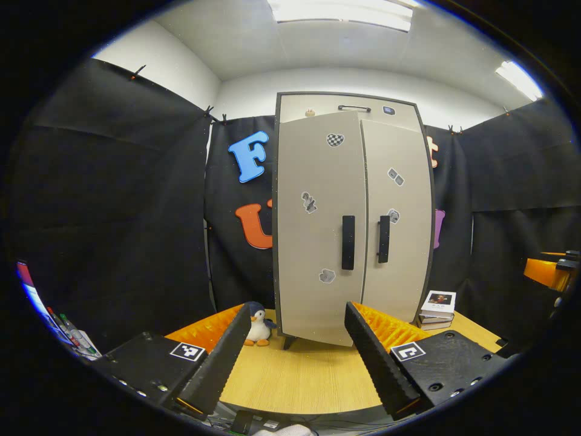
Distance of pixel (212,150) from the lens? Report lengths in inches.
44.7

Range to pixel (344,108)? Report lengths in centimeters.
55.1

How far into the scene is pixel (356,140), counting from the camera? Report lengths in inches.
16.2

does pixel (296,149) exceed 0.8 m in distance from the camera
no

